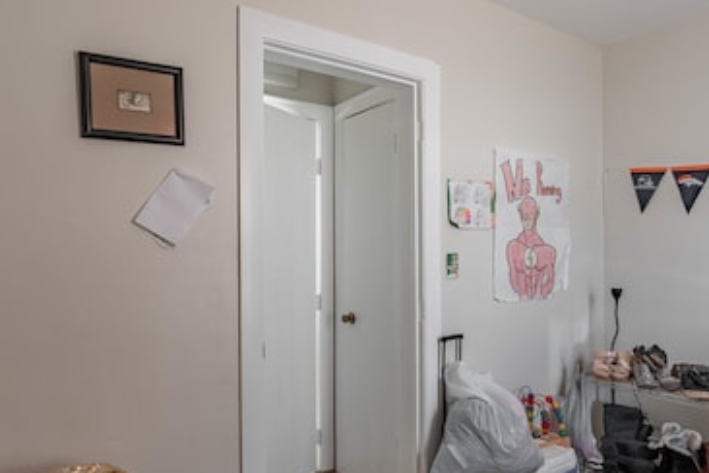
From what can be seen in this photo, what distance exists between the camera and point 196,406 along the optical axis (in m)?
1.68

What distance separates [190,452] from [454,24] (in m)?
2.15

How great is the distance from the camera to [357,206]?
286 cm

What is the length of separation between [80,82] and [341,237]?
1.72 meters

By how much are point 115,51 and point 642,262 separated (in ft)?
9.37

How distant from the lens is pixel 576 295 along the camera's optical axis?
9.96 feet

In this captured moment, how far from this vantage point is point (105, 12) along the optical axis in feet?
5.14

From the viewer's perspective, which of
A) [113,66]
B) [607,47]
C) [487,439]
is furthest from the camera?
[607,47]

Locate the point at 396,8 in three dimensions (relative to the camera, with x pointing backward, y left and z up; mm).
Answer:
(-2261, -179, 976)

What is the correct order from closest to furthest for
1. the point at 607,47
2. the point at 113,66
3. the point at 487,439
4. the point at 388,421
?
the point at 113,66 < the point at 487,439 < the point at 388,421 < the point at 607,47

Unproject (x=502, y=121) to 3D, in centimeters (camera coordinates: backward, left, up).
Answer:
(-268, -76, 59)

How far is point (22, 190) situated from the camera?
56.6 inches

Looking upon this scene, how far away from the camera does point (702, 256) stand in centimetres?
272

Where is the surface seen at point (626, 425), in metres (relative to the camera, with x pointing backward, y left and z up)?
(-2.63, -1.41, -0.98)

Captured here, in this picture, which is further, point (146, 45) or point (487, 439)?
point (487, 439)

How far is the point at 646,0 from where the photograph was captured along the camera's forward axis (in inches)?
103

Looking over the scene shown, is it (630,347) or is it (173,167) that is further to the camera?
(630,347)

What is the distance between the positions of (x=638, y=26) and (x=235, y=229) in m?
2.55

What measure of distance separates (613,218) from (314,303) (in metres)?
1.88

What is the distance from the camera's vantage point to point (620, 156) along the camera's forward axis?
3112 mm

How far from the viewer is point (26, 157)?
1.45 m

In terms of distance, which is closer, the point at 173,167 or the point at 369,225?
the point at 173,167

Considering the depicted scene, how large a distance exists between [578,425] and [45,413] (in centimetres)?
260
